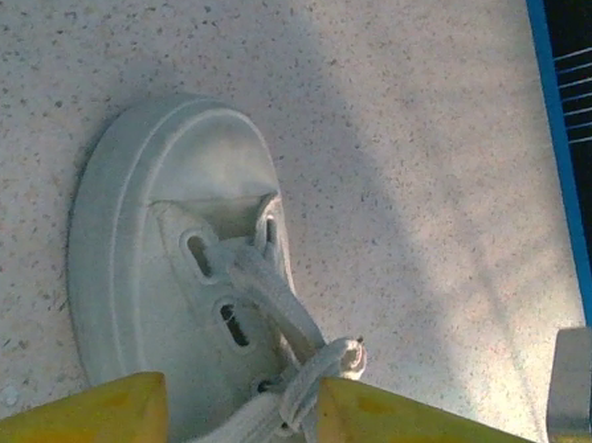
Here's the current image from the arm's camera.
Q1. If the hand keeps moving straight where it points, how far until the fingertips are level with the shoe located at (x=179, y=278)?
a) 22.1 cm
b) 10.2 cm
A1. b)

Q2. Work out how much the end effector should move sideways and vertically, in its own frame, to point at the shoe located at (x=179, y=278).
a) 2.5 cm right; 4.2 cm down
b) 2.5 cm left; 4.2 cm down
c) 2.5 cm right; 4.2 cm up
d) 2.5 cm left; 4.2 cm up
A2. b)

